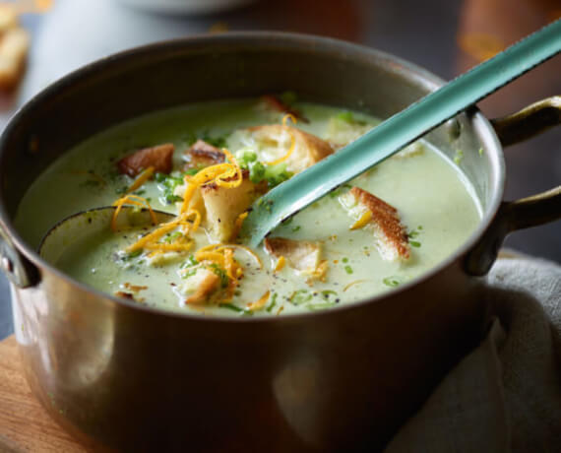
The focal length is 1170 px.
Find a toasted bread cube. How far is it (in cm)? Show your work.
Position in the image: (281, 143)
Edges: (251, 137), (332, 153)
Apparent span = √((332 − 251)² + (153 − 137)²) = 83 px
Physical span ≈ 3.3 cm
Depth = focal length × physical span / apparent span = 1170 × 3.3 / 83 = 46.5 cm
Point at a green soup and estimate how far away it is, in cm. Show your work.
Position in the image: (276, 277)
Edges: (20, 210), (476, 222)
Apparent span = √((476 − 20)² + (222 − 210)²) = 456 px
Physical span ≈ 17.2 cm
Depth = focal length × physical span / apparent span = 1170 × 17.2 / 456 = 44.1 cm
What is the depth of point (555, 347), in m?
0.422
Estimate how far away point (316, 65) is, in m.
0.503
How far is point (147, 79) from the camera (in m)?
0.491
